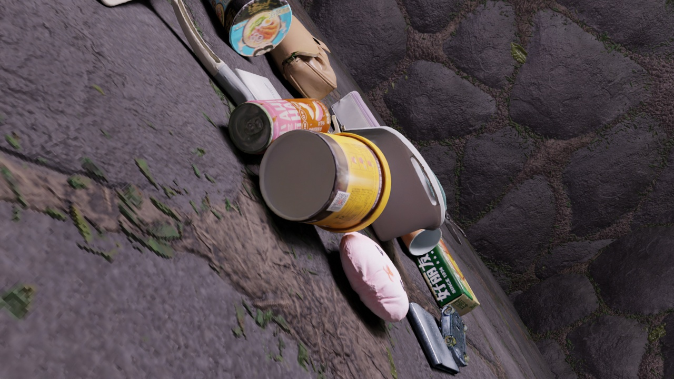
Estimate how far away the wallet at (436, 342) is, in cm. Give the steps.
Edges: (412, 302), (447, 372)
Real size ≈ 11.9 cm
Size in the image = √((447 − 412)² + (372 − 302)²) = 78 px
Focal length ≈ 480 px
Distance from the camera = focal length × real size ÷ size in the image = 480 × 11.9 ÷ 78 = 73.2 cm
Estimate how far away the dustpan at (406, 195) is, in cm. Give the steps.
Edges: (383, 126), (413, 231)
Real size ≈ 20.2 cm
Size in the image = √((413 − 383)² + (231 − 126)²) = 109 px
Distance from the camera = focal length × real size ÷ size in the image = 480 × 20.2 ÷ 109 = 89.0 cm
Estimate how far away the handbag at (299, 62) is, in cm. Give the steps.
Edges: (284, 36), (336, 88)
Real size ≈ 15.0 cm
Size in the image = √((336 − 284)² + (88 − 36)²) = 74 px
Distance from the camera = focal length × real size ÷ size in the image = 480 × 15.0 ÷ 74 = 97.3 cm
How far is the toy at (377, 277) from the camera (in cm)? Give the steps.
Edges: (344, 233), (402, 319)
Real size ≈ 13.0 cm
Size in the image = √((402 − 344)² + (319 − 233)²) = 104 px
Distance from the camera = focal length × real size ÷ size in the image = 480 × 13.0 ÷ 104 = 60.0 cm
